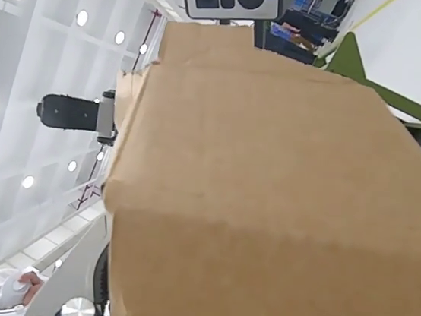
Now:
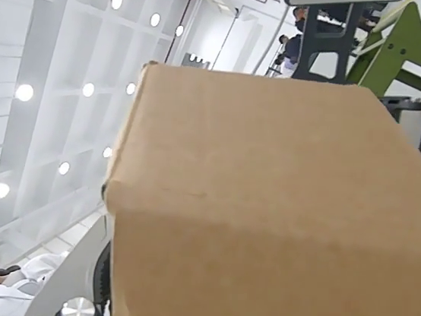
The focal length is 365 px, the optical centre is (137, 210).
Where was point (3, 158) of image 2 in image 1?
out of view
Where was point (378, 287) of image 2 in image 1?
moved
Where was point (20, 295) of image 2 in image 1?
out of view
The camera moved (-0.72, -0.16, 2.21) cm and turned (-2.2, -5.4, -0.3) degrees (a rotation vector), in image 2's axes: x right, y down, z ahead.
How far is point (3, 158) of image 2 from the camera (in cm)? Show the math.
In image 1: out of view, so can't triangulate
Estimated depth ≈ 485.7 cm
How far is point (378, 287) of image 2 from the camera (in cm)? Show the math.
In image 1: it moved, so can't triangulate
Estimated depth ≈ 6.0 cm
